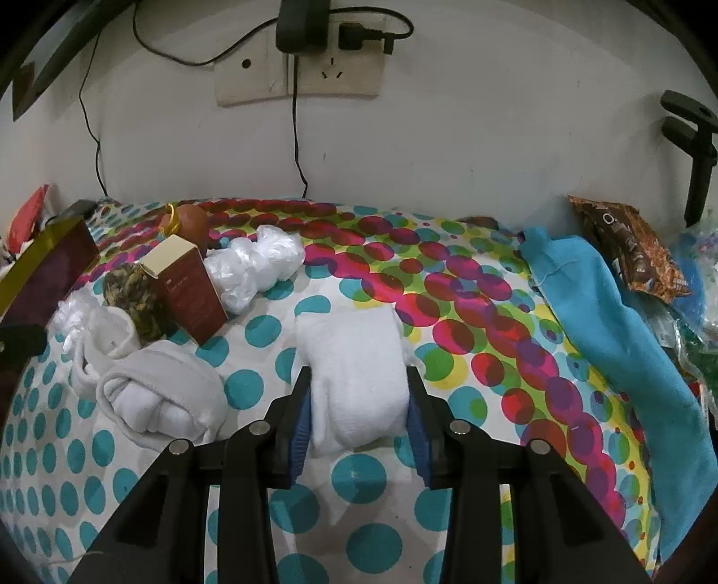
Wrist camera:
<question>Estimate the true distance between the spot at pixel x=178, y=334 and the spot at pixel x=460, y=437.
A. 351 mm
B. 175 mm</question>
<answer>B.</answer>
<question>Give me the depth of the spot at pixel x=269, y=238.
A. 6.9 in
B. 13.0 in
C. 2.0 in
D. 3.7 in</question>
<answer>A.</answer>
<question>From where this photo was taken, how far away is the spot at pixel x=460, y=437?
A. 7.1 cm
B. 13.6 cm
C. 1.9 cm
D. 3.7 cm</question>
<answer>A.</answer>
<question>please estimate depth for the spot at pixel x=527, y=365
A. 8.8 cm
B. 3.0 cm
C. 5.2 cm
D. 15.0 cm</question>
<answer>D.</answer>
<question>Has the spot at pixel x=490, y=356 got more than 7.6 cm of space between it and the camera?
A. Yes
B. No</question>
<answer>A.</answer>
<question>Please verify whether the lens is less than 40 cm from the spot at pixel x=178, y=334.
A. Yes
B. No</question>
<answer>A.</answer>
